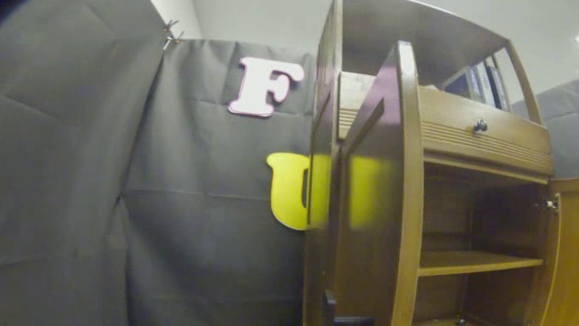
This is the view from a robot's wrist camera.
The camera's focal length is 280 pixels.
- the spot at pixel [258, 168] depth estimate (cm): 96.1
- the spot at pixel [209, 217] depth (cm): 86.7
- lens-to-spot at pixel [527, 136] distance (cm): 48.5
- sensor-to-spot at pixel [439, 145] distance (cm): 45.9
